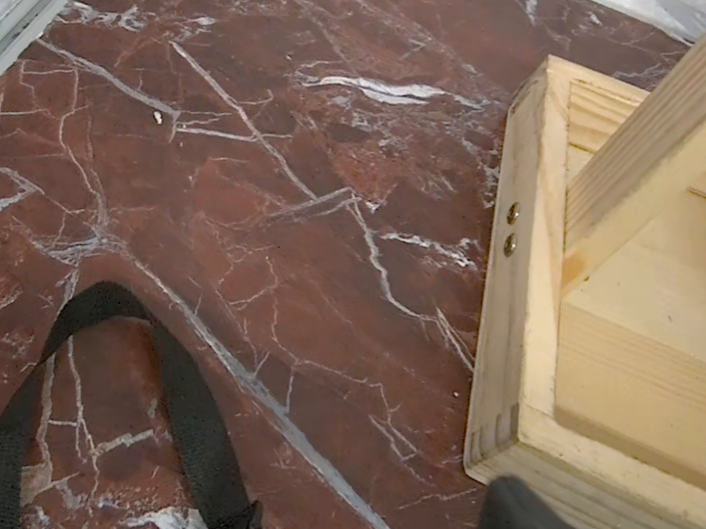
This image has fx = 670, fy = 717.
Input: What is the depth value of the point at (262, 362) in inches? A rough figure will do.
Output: 14
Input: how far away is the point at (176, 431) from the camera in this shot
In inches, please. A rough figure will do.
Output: 12
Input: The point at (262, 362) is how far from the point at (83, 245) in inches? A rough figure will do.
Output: 4
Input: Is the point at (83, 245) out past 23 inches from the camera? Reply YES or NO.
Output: NO
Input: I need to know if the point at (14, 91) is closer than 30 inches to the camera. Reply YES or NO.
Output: YES
